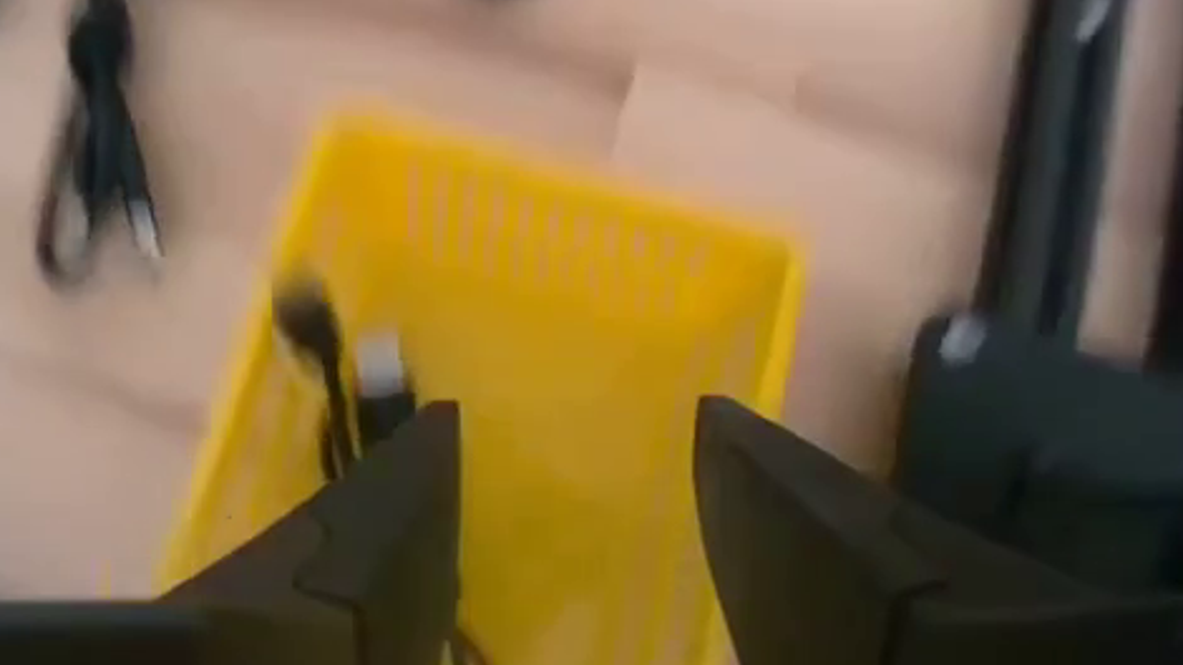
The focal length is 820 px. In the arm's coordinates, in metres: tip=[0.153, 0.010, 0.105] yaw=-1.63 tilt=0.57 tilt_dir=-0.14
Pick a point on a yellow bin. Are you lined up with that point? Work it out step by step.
Yellow bin: at (582, 303)
Where the gripper would land: (521, 448)
Offset right in the picture ≈ 0.017 m
Offset up in the picture ≈ 0.041 m
Picture right, in the arm's axes = (cos(yaw), sin(yaw)) = (cos(-1.63), sin(-1.63)) = (-0.059, -0.998)
Picture up, in the arm's axes = (-sin(yaw), cos(yaw)) = (0.998, -0.059)
Move = offset right * picture right + offset up * picture up = 0.017 * (-0.059, -0.998) + 0.041 * (0.998, -0.059) = (0.040, -0.019) m
Goal = tip + move = (0.153, 0.010) + (0.040, -0.019) = (0.193, -0.009) m
Length of the move = sqrt(0.040^2 + (-0.019)^2) = 0.044 m
Lined up (within 0.02 m)? 0.044 >= 0.02, so no
